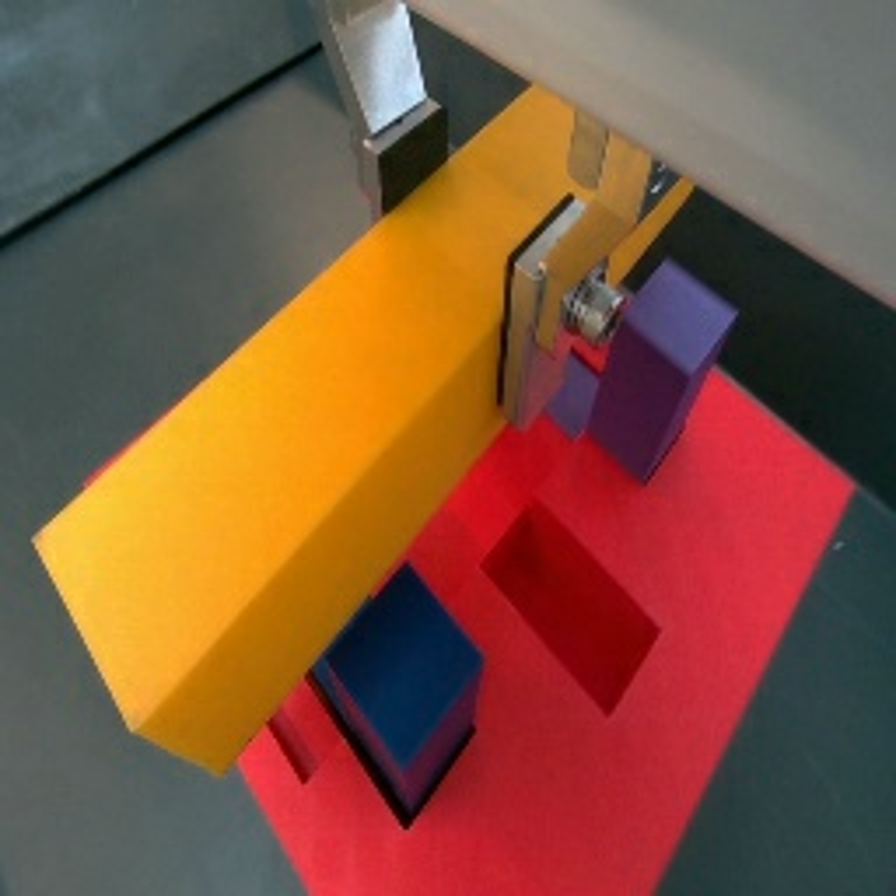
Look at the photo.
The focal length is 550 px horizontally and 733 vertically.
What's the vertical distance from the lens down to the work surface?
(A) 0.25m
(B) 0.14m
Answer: A
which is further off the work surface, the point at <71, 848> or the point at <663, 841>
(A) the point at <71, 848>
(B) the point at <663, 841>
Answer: B
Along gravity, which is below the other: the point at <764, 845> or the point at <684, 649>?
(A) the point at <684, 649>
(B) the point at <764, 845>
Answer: B
